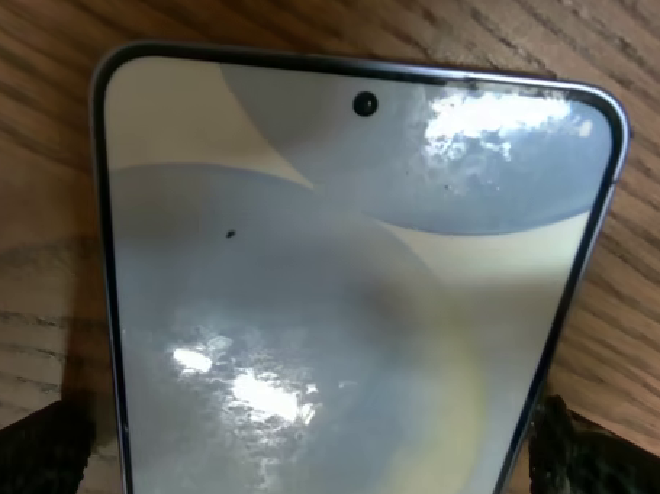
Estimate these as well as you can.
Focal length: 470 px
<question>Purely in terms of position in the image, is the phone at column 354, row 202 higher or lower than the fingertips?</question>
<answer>Higher.</answer>
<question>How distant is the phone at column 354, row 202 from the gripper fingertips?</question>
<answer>0.050 metres.</answer>
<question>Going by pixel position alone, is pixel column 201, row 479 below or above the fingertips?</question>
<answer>Below.</answer>
